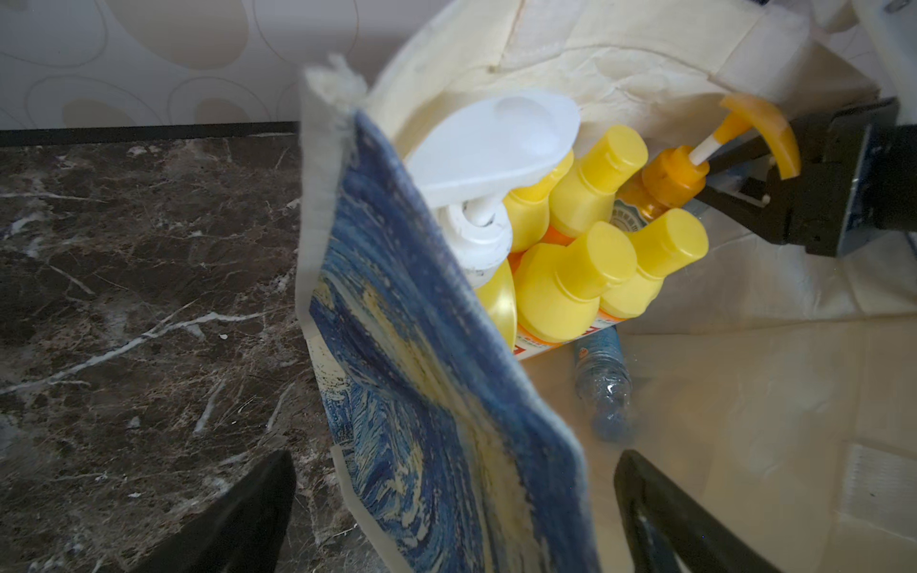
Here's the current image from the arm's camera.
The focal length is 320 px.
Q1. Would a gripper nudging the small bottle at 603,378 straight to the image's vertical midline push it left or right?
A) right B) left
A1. B) left

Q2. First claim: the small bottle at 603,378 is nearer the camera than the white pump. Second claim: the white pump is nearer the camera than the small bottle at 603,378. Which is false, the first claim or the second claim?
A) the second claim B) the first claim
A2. B) the first claim

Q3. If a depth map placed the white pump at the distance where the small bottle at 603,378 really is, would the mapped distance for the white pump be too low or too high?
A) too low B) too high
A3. B) too high

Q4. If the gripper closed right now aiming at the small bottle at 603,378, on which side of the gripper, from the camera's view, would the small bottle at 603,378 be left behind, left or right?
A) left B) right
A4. B) right

